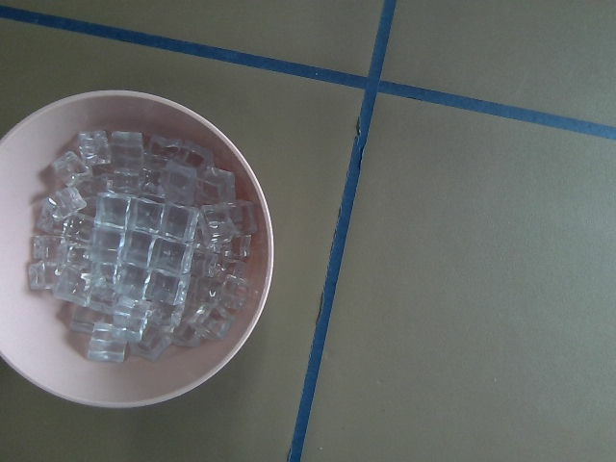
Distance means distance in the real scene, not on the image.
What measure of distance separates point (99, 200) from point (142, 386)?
13.5cm

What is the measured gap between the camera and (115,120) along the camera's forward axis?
0.315 meters

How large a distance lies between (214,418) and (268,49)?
315mm

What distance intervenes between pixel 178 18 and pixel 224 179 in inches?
6.08

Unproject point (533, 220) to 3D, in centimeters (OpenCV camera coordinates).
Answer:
(18.8, -0.7, 37.2)

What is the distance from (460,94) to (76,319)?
0.353m

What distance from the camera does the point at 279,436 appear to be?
1.239ft

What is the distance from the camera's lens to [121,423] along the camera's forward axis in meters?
0.379

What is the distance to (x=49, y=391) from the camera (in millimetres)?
286

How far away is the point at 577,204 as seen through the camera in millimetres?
371

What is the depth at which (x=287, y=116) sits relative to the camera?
0.373 m

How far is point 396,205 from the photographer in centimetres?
37.3

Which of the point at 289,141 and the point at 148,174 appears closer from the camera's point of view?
the point at 148,174

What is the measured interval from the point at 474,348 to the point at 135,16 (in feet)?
1.313

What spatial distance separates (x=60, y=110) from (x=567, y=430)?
1.511ft

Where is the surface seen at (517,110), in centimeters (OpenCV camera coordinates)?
(17.3, -9.9, 37.0)

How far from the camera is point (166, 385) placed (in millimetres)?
303

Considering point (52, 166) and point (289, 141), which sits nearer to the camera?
point (52, 166)

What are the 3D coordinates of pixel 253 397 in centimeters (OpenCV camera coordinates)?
(-4.7, 14.2, 37.8)

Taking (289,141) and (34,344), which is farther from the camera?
(289,141)

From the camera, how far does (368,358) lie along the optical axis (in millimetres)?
376
